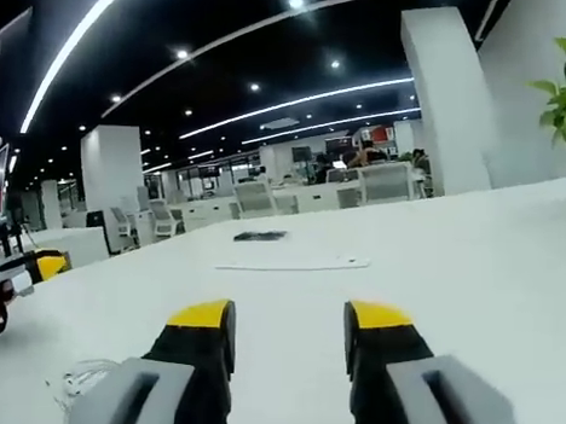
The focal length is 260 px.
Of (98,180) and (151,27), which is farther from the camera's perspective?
(98,180)

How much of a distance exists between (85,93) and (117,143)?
4.461ft

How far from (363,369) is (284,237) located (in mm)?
598

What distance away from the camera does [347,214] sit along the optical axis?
834mm

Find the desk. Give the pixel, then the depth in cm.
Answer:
(484, 269), 25.2 cm

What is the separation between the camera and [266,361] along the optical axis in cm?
19.9

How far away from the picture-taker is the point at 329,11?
2224 mm

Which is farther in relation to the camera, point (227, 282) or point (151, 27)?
point (151, 27)

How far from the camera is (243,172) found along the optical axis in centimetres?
478.6

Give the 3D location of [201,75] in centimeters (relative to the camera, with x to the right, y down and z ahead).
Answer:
(-130.5, -212.8, 344.0)

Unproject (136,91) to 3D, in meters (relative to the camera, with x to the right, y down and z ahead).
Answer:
(-2.424, -1.923, 3.302)

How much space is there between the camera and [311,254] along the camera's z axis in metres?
0.492

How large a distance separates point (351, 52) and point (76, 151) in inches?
224.37

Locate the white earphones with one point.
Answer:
(82, 376)

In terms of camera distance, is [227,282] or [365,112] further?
[365,112]

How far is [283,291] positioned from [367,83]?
472.0 centimetres

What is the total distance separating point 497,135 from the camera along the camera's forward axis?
1664mm

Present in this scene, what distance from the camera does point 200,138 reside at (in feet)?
15.936

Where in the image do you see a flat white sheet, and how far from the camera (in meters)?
(293,263), 0.448 meters

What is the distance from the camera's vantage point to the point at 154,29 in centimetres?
207.5
